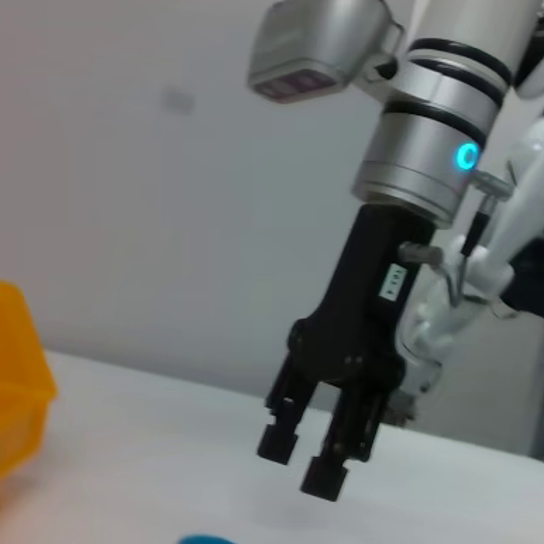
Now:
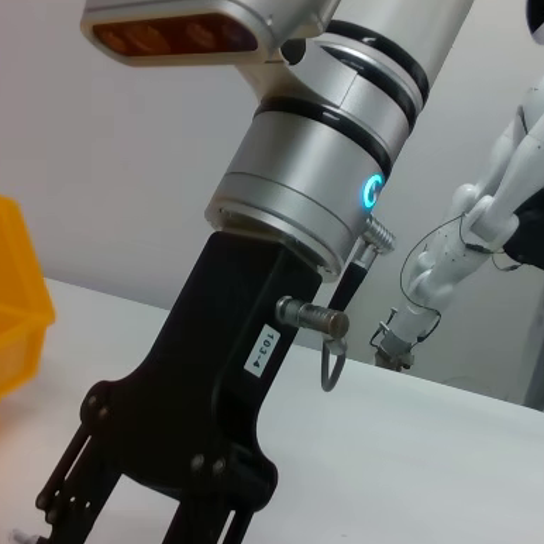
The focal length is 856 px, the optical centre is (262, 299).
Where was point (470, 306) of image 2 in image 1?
[472, 355]
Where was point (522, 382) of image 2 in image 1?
[527, 430]
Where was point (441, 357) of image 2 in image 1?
[447, 407]
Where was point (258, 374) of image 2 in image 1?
moved
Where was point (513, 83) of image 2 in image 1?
[501, 136]
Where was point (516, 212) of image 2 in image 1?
[510, 262]
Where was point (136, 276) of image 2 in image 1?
[135, 345]
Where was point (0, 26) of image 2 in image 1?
[0, 115]
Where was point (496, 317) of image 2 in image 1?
[499, 365]
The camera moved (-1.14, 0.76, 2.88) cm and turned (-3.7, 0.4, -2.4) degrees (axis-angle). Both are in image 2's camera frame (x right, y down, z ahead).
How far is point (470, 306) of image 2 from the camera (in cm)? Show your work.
Match in image 1: (472, 355)
Lens distortion: small
Corrected for the turn = (472, 355) rotated by (3.7, -0.4, 2.4) degrees = (464, 308)
Parallax in x = 464 − 470 = -6 px, too small to triangulate
Depth ≈ 253.4 cm
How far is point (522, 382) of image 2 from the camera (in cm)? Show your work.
Match in image 1: (527, 430)
Lens distortion: small
Corrected for the turn = (527, 430) rotated by (3.7, -0.4, 2.4) degrees = (514, 384)
Parallax in x = 514 − 522 = -8 px, too small to triangulate
Depth ≈ 207.3 cm
